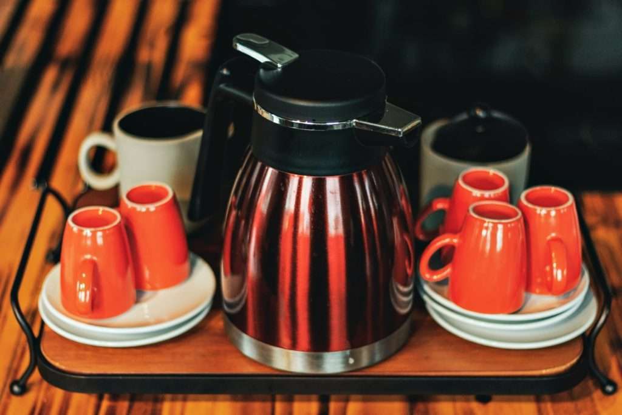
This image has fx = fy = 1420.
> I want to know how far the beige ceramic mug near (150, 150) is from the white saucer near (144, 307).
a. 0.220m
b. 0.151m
b
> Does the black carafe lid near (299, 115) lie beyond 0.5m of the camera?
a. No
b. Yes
b
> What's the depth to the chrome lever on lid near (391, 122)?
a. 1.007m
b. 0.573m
a
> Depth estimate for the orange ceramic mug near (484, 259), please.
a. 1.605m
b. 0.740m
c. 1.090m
c
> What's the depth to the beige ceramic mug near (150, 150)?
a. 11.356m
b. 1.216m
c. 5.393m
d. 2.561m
b
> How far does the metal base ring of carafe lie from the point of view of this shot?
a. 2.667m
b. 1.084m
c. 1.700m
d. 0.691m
b
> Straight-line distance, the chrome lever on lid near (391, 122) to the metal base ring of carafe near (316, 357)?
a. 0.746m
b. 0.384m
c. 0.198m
c
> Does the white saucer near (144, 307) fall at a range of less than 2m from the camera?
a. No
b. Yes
b
